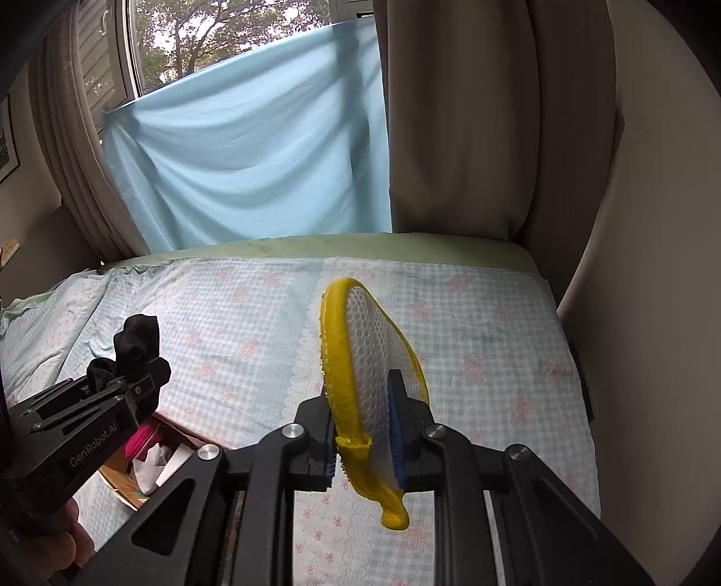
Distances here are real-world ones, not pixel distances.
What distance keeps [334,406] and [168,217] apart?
4.600ft

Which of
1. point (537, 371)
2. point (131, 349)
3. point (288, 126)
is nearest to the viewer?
point (131, 349)

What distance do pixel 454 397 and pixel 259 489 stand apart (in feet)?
1.389

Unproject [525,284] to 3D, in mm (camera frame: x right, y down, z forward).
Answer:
(375, -56, 549)

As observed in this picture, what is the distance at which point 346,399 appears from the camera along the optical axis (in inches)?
3.24

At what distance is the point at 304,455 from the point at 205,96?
1.092 m

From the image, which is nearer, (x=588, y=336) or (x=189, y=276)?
(x=588, y=336)

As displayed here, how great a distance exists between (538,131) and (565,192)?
0.168m

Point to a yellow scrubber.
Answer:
[374, 360]

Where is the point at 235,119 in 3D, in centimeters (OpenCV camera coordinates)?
(-42.3, -64.5, 70.6)

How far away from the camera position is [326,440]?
0.076 metres

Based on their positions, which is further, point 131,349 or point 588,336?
point 588,336

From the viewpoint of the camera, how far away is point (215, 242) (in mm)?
1131

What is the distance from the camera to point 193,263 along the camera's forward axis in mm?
773

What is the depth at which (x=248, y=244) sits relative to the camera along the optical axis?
2.628ft

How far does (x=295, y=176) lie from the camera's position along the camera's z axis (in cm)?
87.0

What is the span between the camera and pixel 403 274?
618mm

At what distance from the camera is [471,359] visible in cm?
46.1

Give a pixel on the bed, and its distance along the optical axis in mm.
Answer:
(495,324), 500 mm
